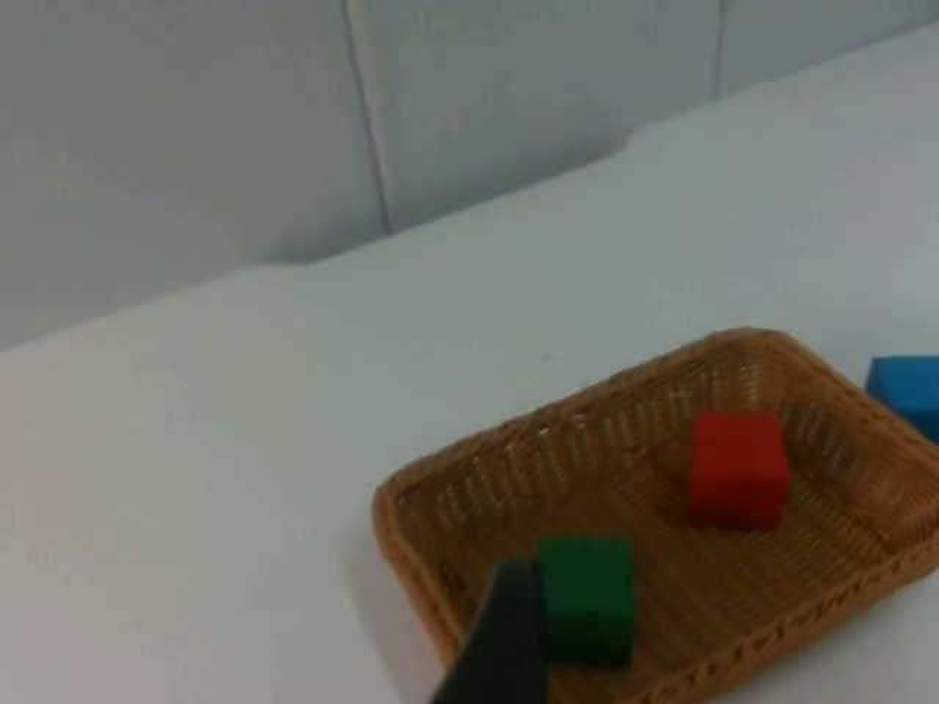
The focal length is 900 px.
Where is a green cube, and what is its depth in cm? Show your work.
Position in the image: (584, 571)
Endpoints: (583, 538), (593, 664)
Apparent size = √((593 - 583)² + (664 - 538)²) = 126 px
True size ≈ 6.3 cm
Depth = focal length · true size / apparent size = 900 · 6.3 / 126 = 45.0 cm
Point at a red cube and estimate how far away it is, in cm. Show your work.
Position in the image: (738, 451)
Endpoints: (737, 528), (741, 414)
Apparent size = √((741 - 737)² + (528 - 414)²) = 114 px
True size ≈ 6.7 cm
Depth = focal length · true size / apparent size = 900 · 6.7 / 114 = 52.9 cm
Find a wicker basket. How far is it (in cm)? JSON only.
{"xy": [592, 465], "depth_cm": 56.3}
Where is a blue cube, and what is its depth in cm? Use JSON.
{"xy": [901, 382], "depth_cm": 56.2}
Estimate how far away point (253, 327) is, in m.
0.74
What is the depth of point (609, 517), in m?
0.55
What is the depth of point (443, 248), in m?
0.81
